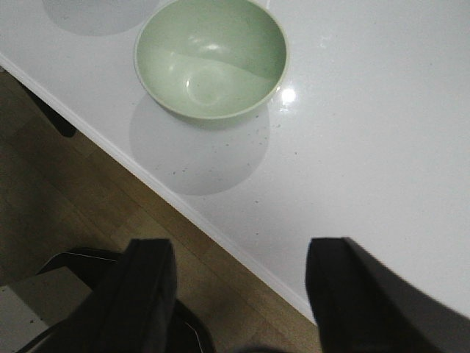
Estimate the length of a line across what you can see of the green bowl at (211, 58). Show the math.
Physical span ~ 12.8 cm
Edge pixels: (134, 59), (286, 59)
Apparent span = 286 - 134 = 152 px
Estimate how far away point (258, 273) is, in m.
0.307
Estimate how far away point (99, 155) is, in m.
1.216
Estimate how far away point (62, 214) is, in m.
1.147
